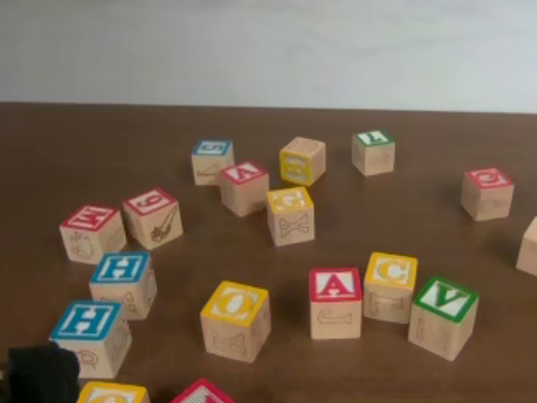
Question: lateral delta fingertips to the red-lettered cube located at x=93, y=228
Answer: It's 0.169m left.

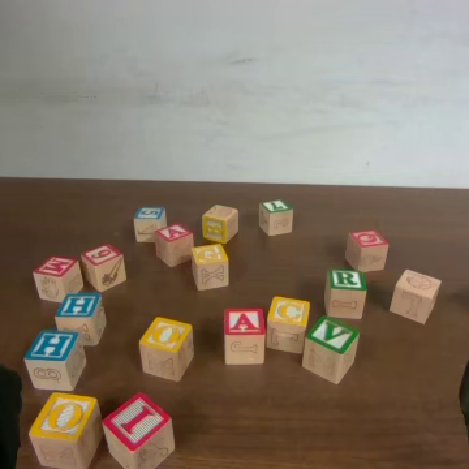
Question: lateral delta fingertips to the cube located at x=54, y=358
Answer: It's 0.117m left.

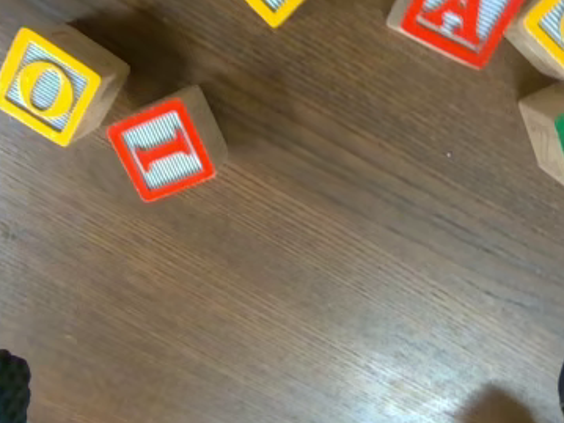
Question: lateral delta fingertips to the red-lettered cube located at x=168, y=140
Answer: It's 0.037m left.

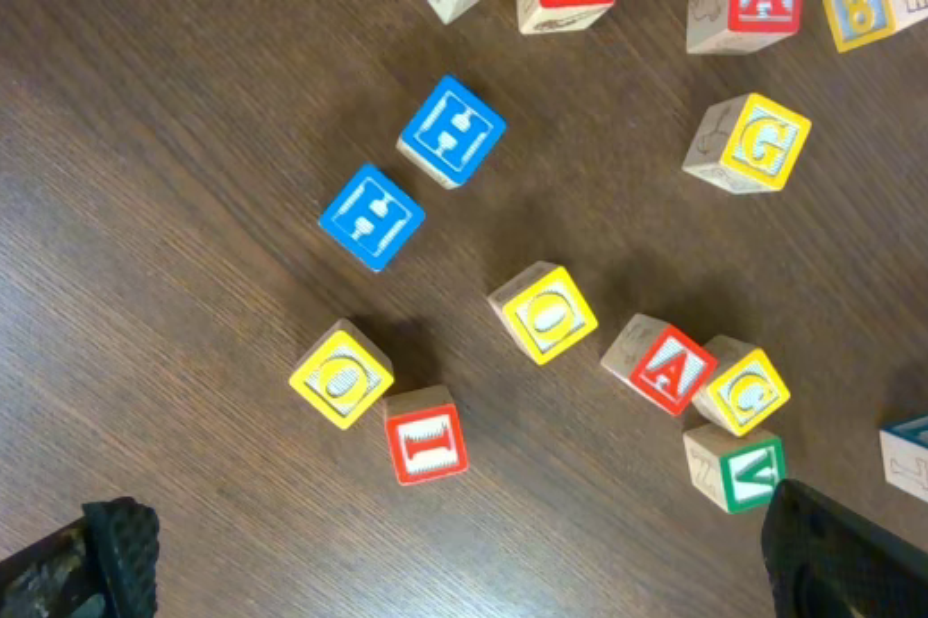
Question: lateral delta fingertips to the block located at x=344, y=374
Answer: It's 0.038m left.

